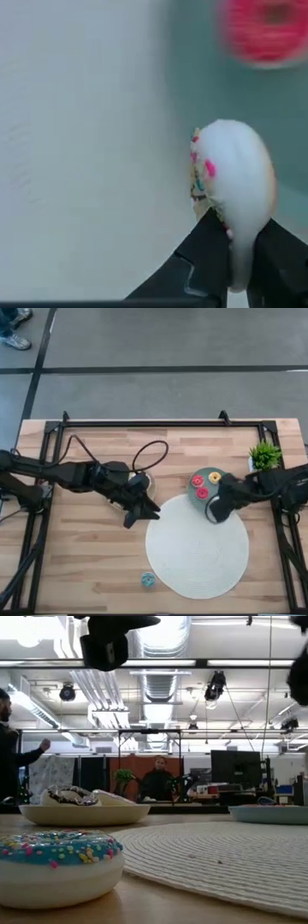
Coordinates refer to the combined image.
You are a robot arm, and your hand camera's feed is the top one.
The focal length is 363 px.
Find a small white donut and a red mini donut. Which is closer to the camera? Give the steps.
Small white donut: at (233, 182), depth ≈ 9.3 cm
Red mini donut: at (277, 16), depth ≈ 16.8 cm
Comparison: 9.3 < 16.8
Closer: small white donut
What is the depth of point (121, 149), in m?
0.213
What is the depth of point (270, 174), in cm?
9.8
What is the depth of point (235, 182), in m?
0.093
